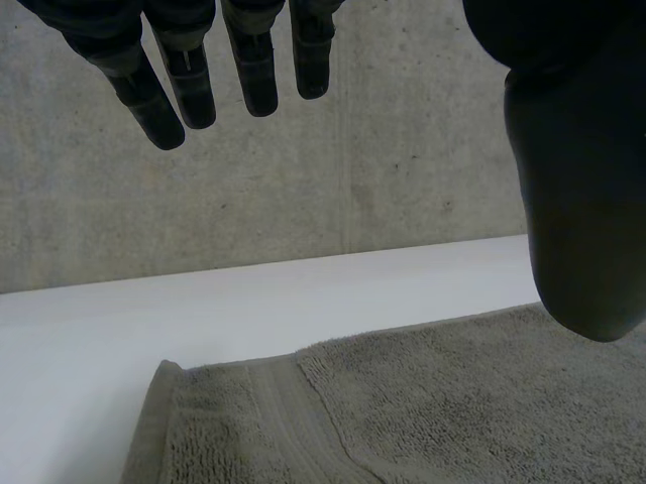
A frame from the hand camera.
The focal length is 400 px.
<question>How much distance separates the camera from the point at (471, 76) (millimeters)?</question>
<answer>732</answer>
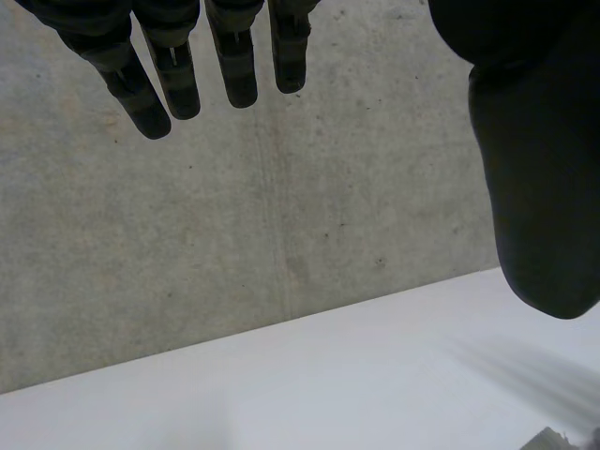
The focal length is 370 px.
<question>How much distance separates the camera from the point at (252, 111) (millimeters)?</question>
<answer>668</answer>
